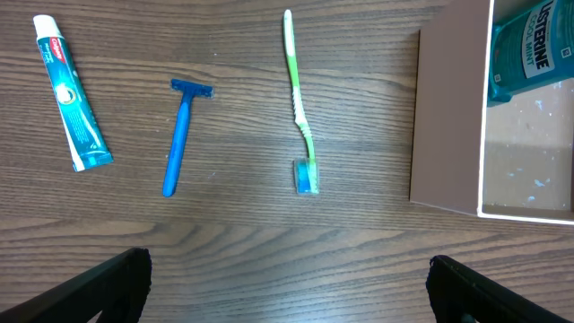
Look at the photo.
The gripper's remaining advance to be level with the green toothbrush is 0.186 m.
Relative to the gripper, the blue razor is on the left.
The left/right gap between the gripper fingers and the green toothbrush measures 0.018 m to the right.
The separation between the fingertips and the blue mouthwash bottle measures 0.272 m.
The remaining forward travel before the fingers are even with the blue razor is 0.210 m.
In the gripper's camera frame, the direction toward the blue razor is up.
